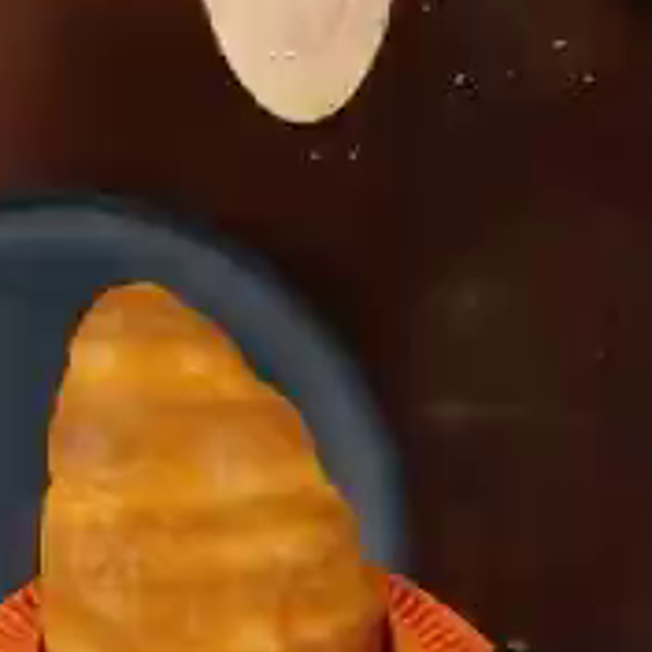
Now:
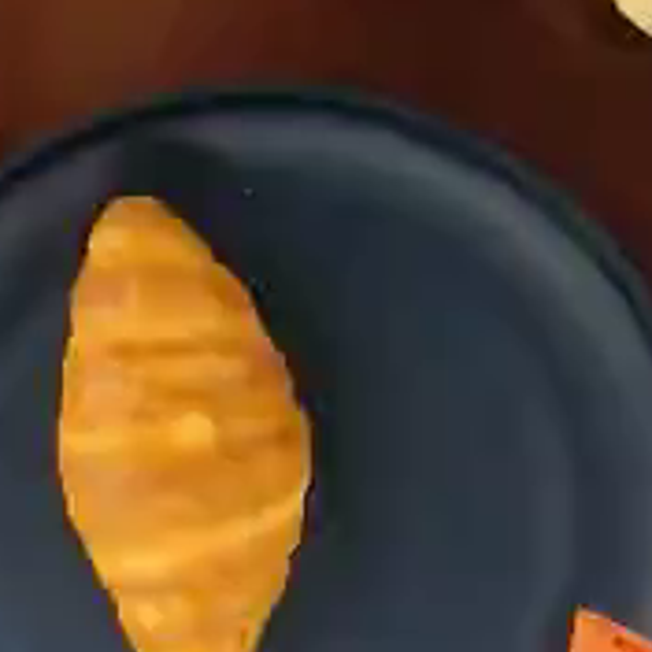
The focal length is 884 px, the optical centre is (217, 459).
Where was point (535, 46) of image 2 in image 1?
[212, 135]
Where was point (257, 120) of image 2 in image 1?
[7, 217]
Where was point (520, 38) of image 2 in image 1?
[200, 131]
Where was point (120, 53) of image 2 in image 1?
out of view
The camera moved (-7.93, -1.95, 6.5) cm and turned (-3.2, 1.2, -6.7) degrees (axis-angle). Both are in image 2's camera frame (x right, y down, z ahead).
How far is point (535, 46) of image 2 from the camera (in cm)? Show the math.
Same point in image 1: (212, 135)
Lens distortion: small
With the camera's turn undone = (212, 135) rotated by (3.2, -1.2, 6.7) degrees = (235, 79)
Disparity in x = 235 − 535 = -300 px
Pixels from centre = 235 − 217 = 18 px
Depth = (focal length × move right − pixels from centre × move ahead) / disparity = (884 × (-7.93) − 18 × 6.5) / (-300) = (-7010.12 − 117) / (-300) = -7127.12 / (-300) = 23.8 cm
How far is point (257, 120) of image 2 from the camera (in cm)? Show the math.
Same point in image 1: (7, 217)
Lens distortion: small
With the camera's turn undone = (7, 217) rotated by (3.2, -1.2, 6.7) degrees = (17, 137)
Disparity in x = 17 − 257 = -240 px
Pixels from centre = 17 − 217 = -200 px
Depth = (focal length × move right − pixels from centre × move ahead) / disparity = (884 × (-7.93) − (-200) × 6.5) / (-240) = (-7010.12 − (-1300)) / (-240) = -5710.12 / (-240) = 23.8 cm
